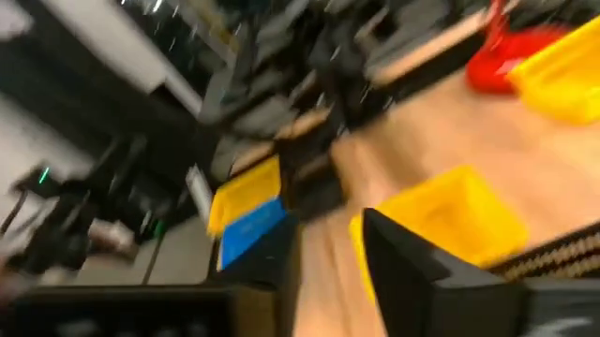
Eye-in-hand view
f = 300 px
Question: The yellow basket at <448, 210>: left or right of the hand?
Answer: From the hand's current position, the yellow basket at <448, 210> is to the right.

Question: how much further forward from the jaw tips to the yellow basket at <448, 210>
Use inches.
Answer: The approach depth from the fingertips to the yellow basket at <448, 210> is about 9.6 in.

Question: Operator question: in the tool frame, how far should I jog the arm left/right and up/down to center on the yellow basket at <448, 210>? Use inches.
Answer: Aligning the claw with the yellow basket at <448, 210> in the gripper's frame takes 6.6 in to the right and 5.0 in down.

